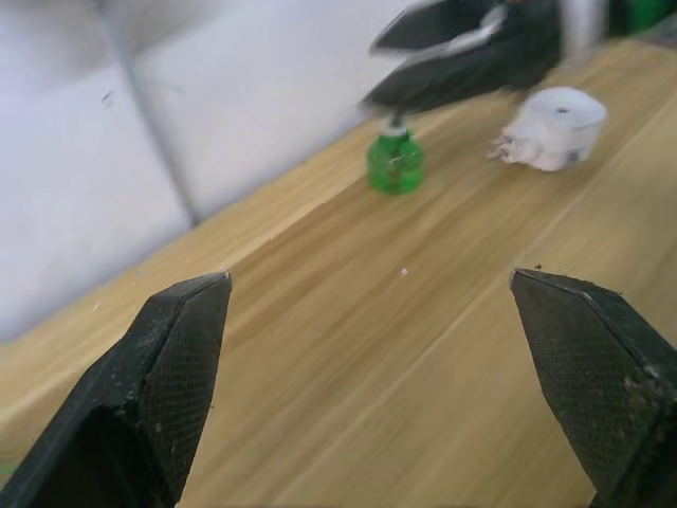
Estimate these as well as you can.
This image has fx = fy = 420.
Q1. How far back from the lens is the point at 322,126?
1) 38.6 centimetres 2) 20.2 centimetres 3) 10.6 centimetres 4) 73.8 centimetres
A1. 1

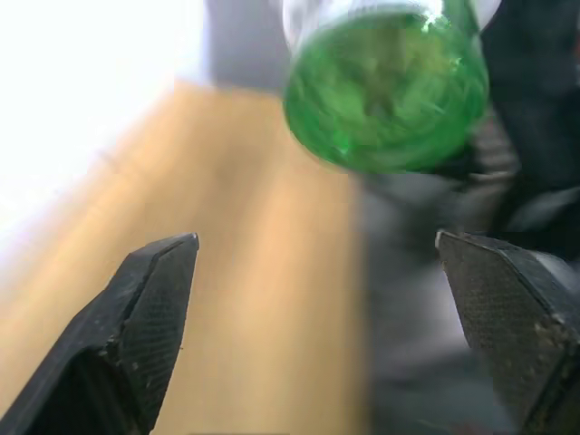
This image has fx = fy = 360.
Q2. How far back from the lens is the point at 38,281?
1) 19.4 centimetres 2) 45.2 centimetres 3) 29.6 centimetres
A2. 3

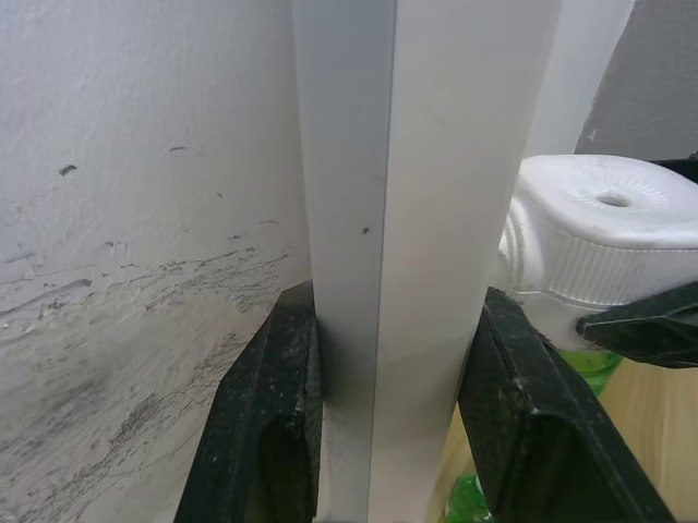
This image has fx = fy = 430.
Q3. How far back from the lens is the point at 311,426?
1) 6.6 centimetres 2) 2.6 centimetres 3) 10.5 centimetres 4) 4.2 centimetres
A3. 1

